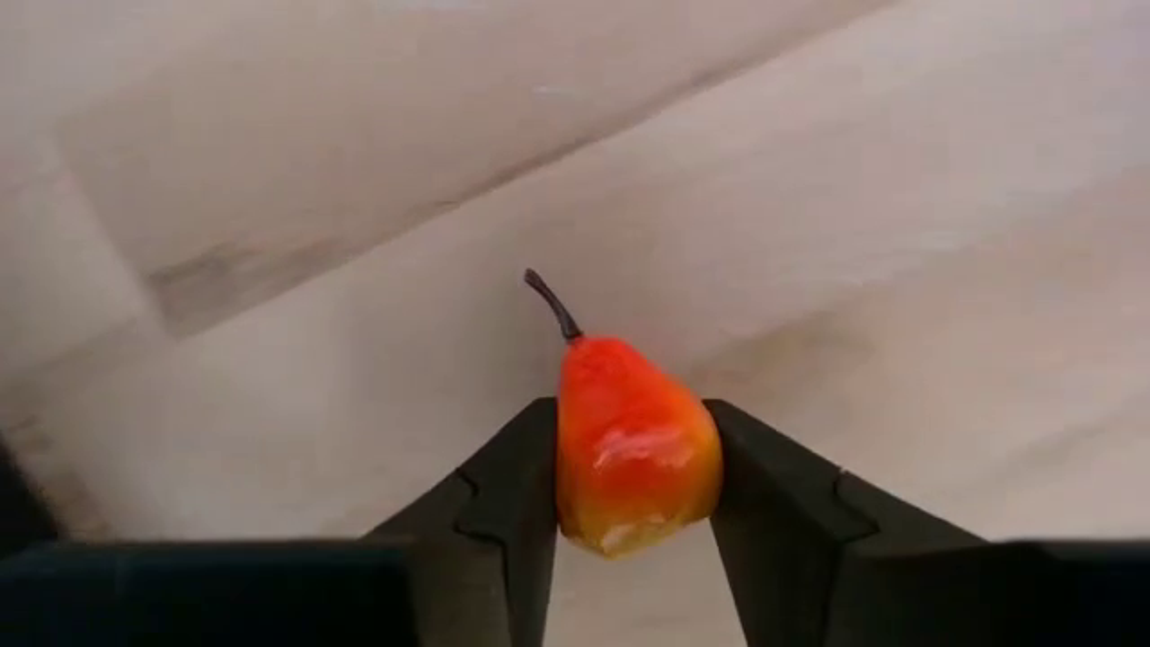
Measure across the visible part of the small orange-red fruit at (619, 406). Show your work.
True size ≈ 2.2 cm
Edge pixels: (558, 415), (695, 396)
Size in the image = √((695 - 558)² + (415 - 396)²) = 138 px
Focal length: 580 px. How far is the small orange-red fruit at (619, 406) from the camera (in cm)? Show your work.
Depth = focal length · true size / size in the image = 580 · 2.2 / 138 = 9.2 cm
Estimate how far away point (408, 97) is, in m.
0.108
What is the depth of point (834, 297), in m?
0.119
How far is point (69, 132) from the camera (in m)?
0.108
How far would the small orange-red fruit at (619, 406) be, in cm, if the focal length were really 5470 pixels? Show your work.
Depth = focal length · true size / size in the image = 5470 · 2.2 / 138 = 87.2 cm
